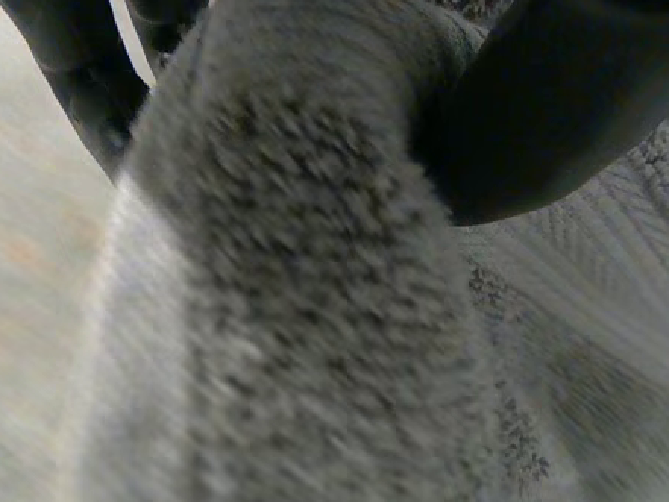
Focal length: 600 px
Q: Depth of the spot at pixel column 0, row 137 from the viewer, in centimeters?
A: It's roughly 61.1 centimeters from the lens.
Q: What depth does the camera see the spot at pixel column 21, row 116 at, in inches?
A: Roughly 24.3 inches from the viewpoint.
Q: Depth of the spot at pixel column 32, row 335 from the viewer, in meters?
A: About 0.603 meters from the camera.
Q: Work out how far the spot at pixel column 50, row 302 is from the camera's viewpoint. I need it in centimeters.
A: Somewhere near 60.9 centimeters.
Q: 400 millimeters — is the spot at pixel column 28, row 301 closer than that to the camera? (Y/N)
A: N
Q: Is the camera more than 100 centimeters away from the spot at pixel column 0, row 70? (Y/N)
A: N
